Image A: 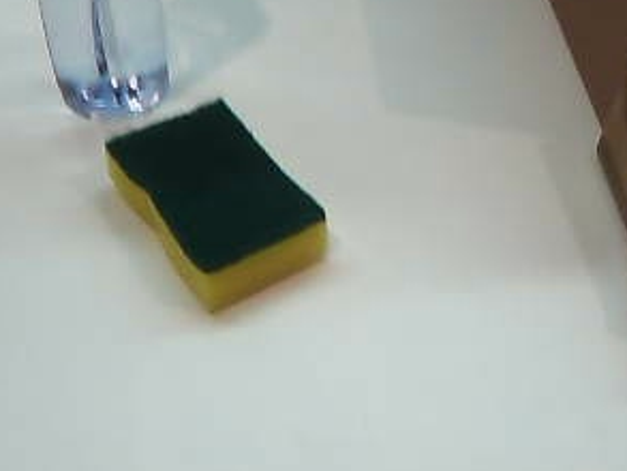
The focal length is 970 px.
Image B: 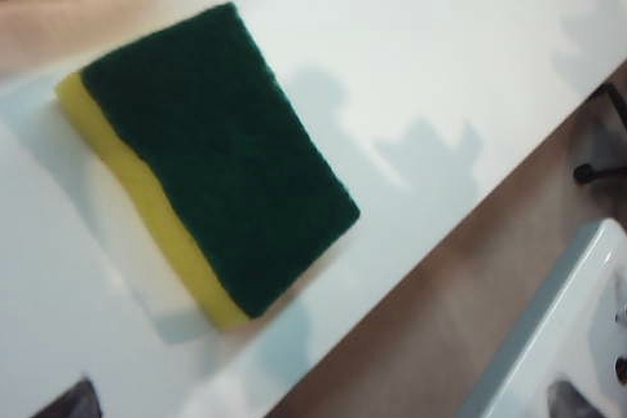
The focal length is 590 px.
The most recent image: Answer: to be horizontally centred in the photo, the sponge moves right.
